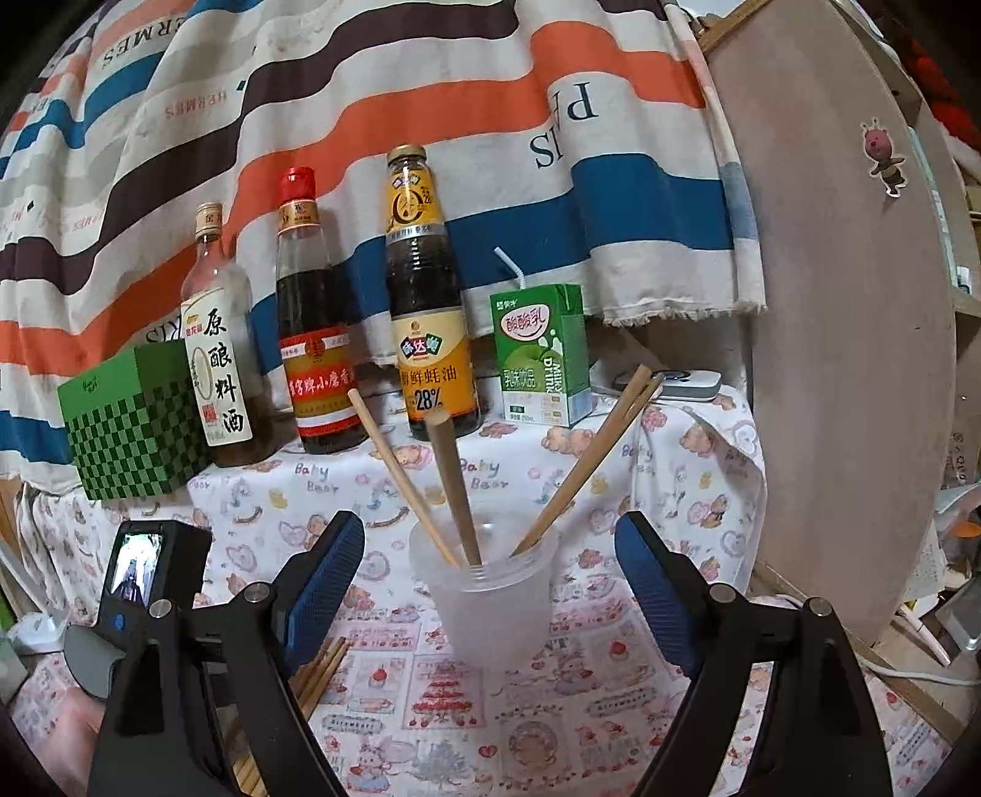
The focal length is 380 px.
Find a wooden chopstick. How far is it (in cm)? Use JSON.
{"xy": [441, 430], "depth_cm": 11.4}
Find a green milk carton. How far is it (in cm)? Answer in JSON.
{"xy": [539, 325], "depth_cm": 27.7}
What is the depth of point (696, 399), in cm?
29.0
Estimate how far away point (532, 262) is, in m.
0.318
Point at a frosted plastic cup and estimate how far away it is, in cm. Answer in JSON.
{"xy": [495, 610], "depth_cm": 20.5}
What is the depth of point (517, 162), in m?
0.289
